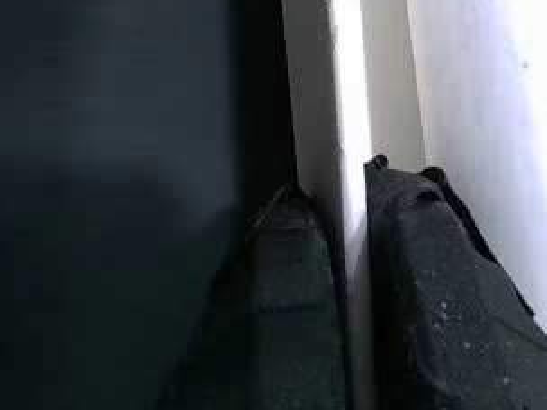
| the spot at pixel (443, 342) camera range | 0.07 meters. |
| distance camera to the spot at pixel (508, 9) | 0.11 meters. |
| range to the spot at pixel (493, 184) | 0.10 meters. |
